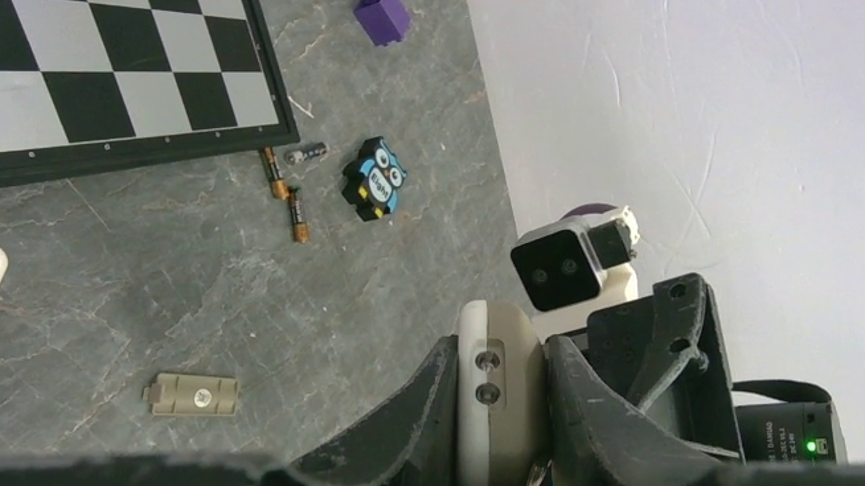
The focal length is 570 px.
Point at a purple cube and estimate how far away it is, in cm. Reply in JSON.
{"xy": [381, 12], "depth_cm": 52.1}
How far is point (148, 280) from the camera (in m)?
0.332
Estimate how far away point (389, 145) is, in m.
0.558
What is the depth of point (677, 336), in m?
0.226
